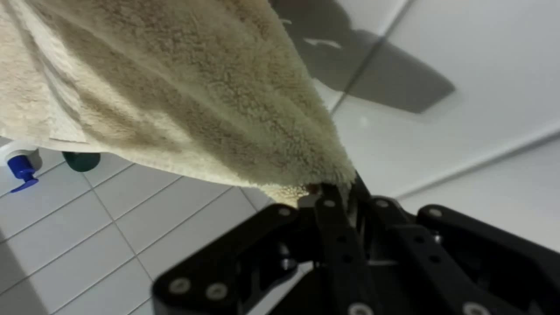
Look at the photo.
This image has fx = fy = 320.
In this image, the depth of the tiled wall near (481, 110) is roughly 14 cm.
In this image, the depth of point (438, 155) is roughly 18 cm.
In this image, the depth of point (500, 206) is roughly 17 cm.
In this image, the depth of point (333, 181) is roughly 15 cm.
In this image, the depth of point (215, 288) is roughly 9 cm.
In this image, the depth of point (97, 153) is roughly 58 cm.
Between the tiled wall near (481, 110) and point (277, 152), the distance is 9 cm.
